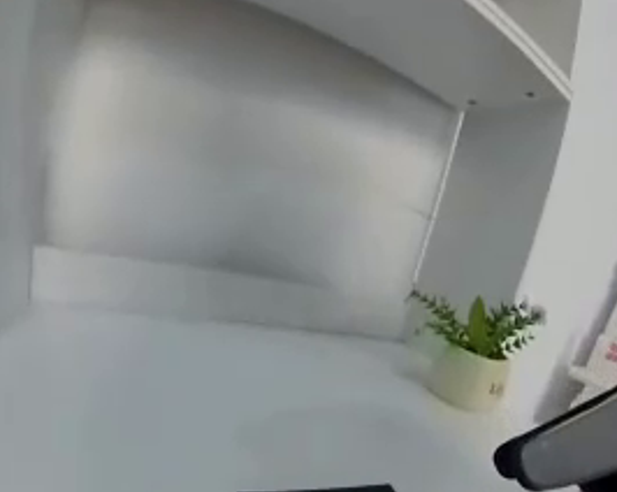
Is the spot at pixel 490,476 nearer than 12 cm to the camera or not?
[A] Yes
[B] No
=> B
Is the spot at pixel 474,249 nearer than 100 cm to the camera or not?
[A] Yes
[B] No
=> A
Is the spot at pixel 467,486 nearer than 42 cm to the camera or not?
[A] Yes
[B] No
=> A
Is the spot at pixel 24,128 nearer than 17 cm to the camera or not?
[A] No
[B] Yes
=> A
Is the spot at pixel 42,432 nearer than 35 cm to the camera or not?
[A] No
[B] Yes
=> B
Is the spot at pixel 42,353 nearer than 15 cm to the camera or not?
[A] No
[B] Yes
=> A
